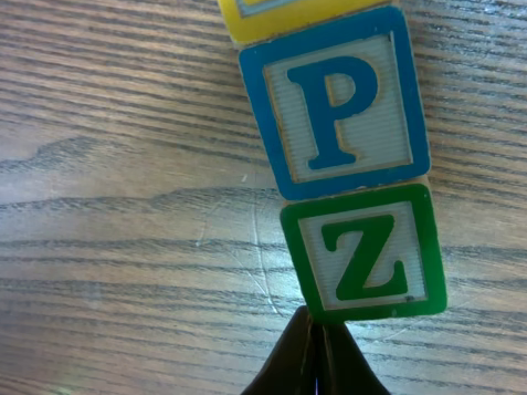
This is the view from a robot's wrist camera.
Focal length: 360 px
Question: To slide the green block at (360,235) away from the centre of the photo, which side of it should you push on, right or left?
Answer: left

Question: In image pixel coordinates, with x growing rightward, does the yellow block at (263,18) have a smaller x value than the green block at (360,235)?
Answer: yes

